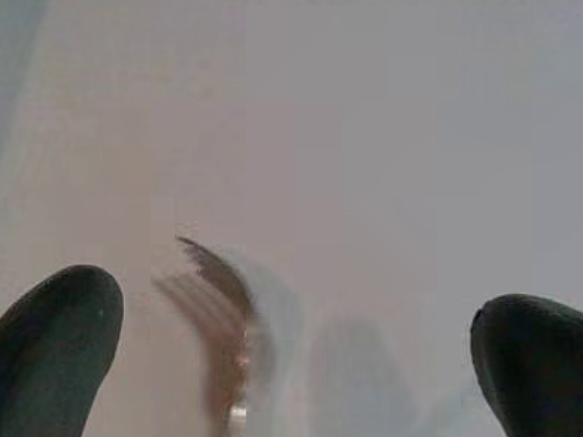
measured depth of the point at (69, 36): 0.386 metres
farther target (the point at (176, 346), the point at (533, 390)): the point at (176, 346)
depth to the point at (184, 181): 0.270 metres
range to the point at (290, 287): 0.223 metres
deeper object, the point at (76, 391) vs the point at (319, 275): the point at (319, 275)
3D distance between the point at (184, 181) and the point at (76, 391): 0.193 metres
